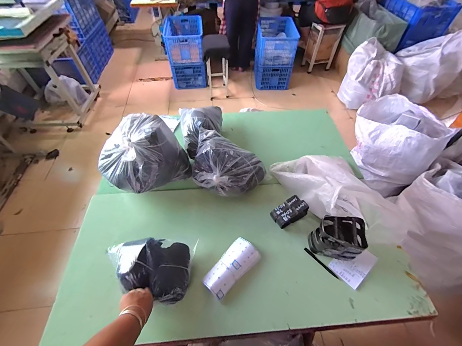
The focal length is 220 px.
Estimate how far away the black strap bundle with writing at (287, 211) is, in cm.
83.3
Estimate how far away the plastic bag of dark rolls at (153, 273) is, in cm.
67.9
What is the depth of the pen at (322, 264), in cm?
77.6
